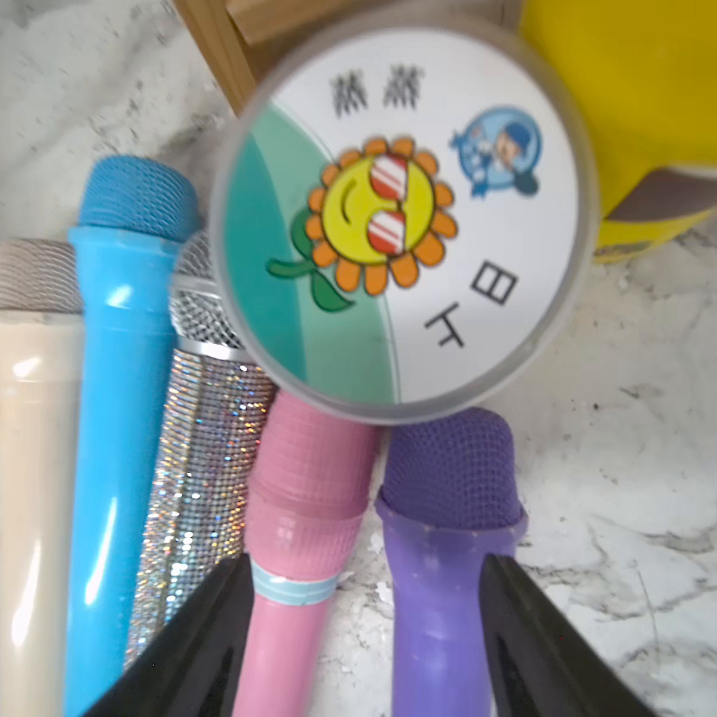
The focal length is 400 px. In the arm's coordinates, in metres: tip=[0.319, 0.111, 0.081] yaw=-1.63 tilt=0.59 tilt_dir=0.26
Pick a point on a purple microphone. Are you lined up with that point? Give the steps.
Purple microphone: at (450, 472)
Going straight down, the gripper lands at: (377, 536)
Offset right in the image ~ 0.023 m
Offset up in the image ~ 0.020 m
Image right, in the arm's axes = (cos(yaw), sin(yaw)) = (cos(-1.63), sin(-1.63)) = (-0.059, -0.998)
Image up, in the arm's axes = (-sin(yaw), cos(yaw)) = (0.998, -0.059)
Move = offset right * image right + offset up * image up = 0.023 * (-0.059, -0.998) + 0.020 * (0.998, -0.059) = (0.019, -0.024) m
New position = tip + move = (0.319, 0.111) + (0.019, -0.024) = (0.338, 0.087) m
Length of the move = sqrt(0.019**2 + (-0.024)**2) = 0.031 m
Lined up (within 0.02 m)? 0.031 >= 0.02, so no
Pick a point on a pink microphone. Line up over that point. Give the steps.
Pink microphone: at (312, 472)
Going straight down, the gripper lands at: (377, 536)
Offset right in the image ~ -0.021 m
Offset up in the image ~ 0.019 m
Image right, in the arm's axes = (cos(yaw), sin(yaw)) = (cos(-1.63), sin(-1.63)) = (-0.059, -0.998)
Image up, in the arm's axes = (-sin(yaw), cos(yaw)) = (0.998, -0.059)
Move = offset right * image right + offset up * image up = -0.021 * (-0.059, -0.998) + 0.019 * (0.998, -0.059) = (0.020, 0.020) m
New position = tip + move = (0.319, 0.111) + (0.020, 0.020) = (0.339, 0.131) m
Length of the move = sqrt(0.020**2 + 0.020**2) = 0.028 m
Lined up already (within 0.02 m)? 0.028 >= 0.02, so no
